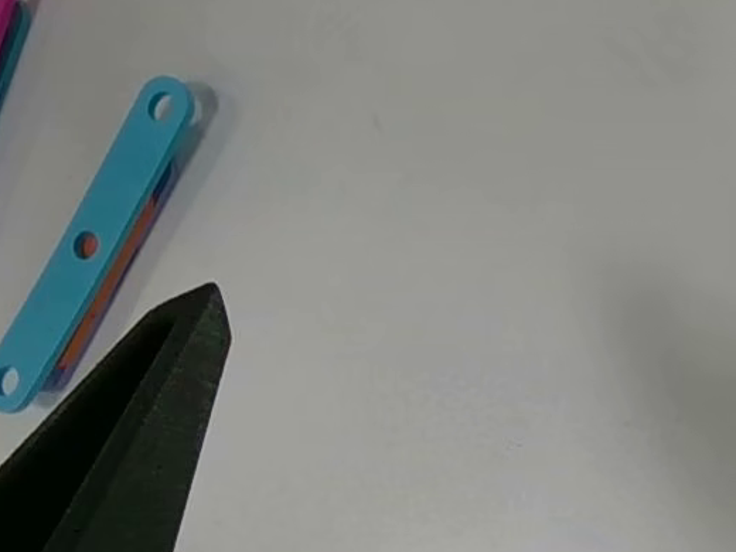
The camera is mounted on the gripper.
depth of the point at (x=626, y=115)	255 mm
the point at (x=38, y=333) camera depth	309 mm
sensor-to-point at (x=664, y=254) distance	242 mm
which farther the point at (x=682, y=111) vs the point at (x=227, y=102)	the point at (x=227, y=102)
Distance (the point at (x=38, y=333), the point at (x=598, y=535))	186 mm
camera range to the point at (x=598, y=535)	232 mm
